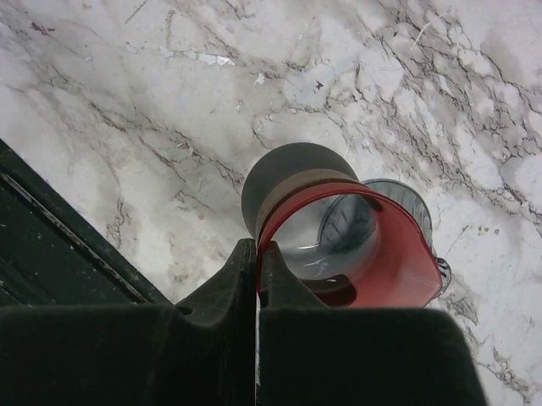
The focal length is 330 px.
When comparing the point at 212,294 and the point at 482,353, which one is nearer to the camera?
the point at 212,294

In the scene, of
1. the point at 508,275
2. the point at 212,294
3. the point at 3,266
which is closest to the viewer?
the point at 212,294

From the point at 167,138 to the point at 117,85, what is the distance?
51mm

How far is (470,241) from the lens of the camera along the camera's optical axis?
0.32 metres

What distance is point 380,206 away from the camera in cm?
15.5

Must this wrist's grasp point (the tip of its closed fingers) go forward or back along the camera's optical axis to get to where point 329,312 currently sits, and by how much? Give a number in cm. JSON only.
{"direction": "back", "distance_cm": 11.7}

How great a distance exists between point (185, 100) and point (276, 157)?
8.4 cm

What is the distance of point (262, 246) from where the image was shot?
5.09 inches

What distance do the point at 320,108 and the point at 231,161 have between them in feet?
0.27

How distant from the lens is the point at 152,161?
0.844ft

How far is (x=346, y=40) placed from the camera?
25.7cm

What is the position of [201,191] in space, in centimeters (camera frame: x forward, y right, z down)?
(26.8, -5.9, -1.1)

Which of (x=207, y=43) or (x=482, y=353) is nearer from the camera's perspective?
(x=207, y=43)

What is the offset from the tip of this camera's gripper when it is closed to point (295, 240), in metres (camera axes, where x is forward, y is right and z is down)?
(0.103, 0.022, 0.007)

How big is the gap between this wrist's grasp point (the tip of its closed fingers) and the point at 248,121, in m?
0.14

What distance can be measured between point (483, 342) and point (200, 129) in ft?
1.19

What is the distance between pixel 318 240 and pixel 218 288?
169mm

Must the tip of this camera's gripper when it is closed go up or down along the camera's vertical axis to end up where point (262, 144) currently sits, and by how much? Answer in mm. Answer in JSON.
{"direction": "up", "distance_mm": 69}

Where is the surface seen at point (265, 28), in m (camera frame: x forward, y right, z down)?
(0.246, -0.006, -0.132)

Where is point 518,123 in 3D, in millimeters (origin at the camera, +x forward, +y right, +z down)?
(296, 221, -74)

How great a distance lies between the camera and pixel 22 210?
0.25m

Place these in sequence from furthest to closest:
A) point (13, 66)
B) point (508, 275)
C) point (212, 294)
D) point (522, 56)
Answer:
1. point (508, 275)
2. point (522, 56)
3. point (13, 66)
4. point (212, 294)

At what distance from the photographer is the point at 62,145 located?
24.5 centimetres

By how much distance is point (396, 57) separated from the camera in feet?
0.87

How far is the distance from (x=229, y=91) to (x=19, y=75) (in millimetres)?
147

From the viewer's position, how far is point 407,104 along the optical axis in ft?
0.91

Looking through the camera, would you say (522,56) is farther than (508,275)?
No
